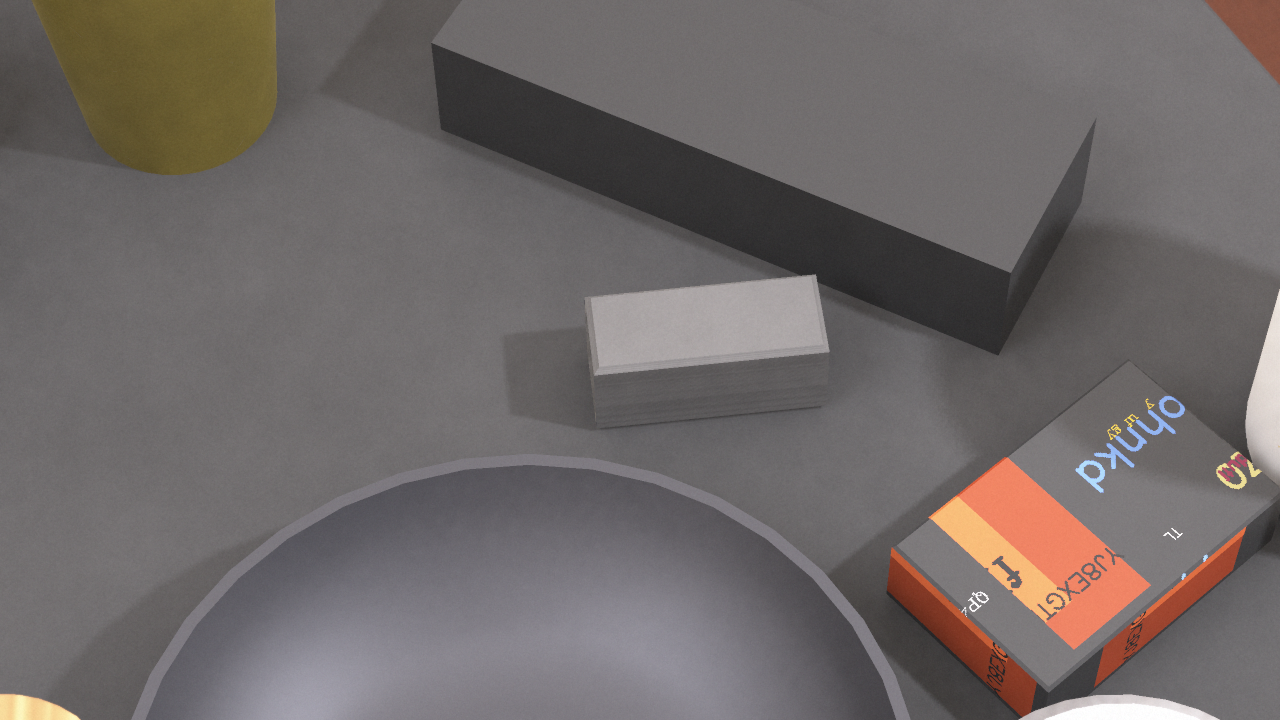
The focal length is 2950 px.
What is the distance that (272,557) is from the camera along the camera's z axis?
2.184ft

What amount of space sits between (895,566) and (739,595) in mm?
38

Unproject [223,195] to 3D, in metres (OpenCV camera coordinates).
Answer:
(-0.108, -0.043, 0.764)

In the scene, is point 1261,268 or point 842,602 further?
point 1261,268

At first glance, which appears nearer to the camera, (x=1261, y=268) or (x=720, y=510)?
(x=720, y=510)

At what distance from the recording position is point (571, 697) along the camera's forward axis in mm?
676

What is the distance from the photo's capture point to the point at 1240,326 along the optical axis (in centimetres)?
73.6

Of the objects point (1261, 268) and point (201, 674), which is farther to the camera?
point (1261, 268)

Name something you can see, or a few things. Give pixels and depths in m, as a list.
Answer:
- box (1083, 543): 0.675 m

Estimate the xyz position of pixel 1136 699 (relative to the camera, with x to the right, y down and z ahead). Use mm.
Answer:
(94, 64, 558)

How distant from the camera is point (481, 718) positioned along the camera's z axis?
2.210 ft

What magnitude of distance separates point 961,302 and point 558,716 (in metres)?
0.145

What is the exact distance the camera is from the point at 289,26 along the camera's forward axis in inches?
31.34

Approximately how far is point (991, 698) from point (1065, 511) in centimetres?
4.6

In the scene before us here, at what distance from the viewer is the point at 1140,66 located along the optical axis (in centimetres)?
78.4

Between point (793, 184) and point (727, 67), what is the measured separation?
0.132ft

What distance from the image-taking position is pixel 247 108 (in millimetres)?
759

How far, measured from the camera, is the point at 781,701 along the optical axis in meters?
0.664
